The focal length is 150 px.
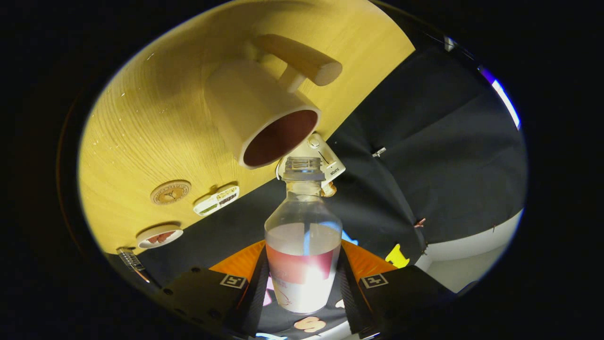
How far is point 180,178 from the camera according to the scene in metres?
0.198

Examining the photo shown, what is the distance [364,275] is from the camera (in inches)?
2.91

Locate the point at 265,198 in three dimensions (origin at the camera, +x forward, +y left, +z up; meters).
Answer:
(0.732, 0.201, -0.123)

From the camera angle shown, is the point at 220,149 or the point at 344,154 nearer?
the point at 220,149

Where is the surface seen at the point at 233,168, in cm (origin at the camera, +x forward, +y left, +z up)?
(33.9, 17.5, 2.0)

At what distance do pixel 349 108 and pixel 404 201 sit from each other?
0.968 meters

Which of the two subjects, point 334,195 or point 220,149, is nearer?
point 220,149

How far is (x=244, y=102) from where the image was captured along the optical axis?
0.075m

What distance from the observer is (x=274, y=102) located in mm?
76

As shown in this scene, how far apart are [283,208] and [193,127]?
0.161 meters

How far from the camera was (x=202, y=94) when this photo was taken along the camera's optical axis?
112mm

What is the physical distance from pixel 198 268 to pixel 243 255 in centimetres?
4.4

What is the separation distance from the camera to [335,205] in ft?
2.857

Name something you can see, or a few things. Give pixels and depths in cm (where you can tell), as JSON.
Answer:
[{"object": "cup", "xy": [255, 111], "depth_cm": 7.4}, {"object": "table", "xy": [141, 141]}, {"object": "tabletop", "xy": [141, 118]}, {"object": "round tan coaster", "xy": [171, 192]}, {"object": "bottle", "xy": [303, 236], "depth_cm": 9.4}]

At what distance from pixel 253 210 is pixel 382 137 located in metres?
0.927

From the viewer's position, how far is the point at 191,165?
0.200m

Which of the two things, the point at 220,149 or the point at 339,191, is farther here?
the point at 339,191

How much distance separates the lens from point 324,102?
0.333 metres
